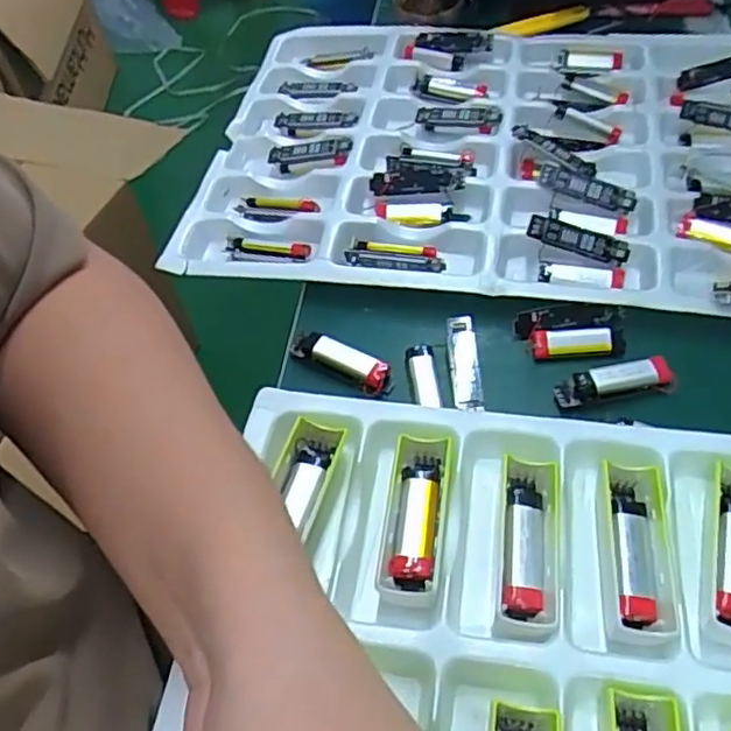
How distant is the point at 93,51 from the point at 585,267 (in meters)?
2.165

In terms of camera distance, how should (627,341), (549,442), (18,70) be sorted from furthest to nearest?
(18,70), (627,341), (549,442)

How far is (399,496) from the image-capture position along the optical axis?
34.0 centimetres

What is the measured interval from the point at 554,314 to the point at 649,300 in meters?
0.060

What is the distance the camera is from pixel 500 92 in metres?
0.584

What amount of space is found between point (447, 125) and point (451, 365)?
23.7cm

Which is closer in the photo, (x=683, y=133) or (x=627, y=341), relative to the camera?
(x=627, y=341)

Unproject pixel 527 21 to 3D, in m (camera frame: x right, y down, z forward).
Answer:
(0.157, -0.332, 0.670)

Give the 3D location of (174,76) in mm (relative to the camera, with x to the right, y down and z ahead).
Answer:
(-615, -934, 2298)

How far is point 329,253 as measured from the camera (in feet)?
1.590

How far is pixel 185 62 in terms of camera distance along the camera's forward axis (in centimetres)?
231.4

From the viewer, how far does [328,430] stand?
0.359 metres

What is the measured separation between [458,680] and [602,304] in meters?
0.249

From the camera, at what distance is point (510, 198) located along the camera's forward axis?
1.684 ft

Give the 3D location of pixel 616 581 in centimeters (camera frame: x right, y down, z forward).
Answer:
(11.1, 9.5, 30.5)

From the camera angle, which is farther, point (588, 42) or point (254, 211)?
point (588, 42)

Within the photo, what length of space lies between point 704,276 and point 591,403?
5.57 inches

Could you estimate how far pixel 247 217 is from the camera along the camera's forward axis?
529 millimetres

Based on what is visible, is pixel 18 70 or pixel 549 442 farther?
pixel 18 70

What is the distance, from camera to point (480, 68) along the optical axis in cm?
61.3

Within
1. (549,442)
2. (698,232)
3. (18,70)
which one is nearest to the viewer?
(549,442)

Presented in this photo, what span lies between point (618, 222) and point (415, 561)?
296mm

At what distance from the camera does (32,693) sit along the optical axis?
258mm
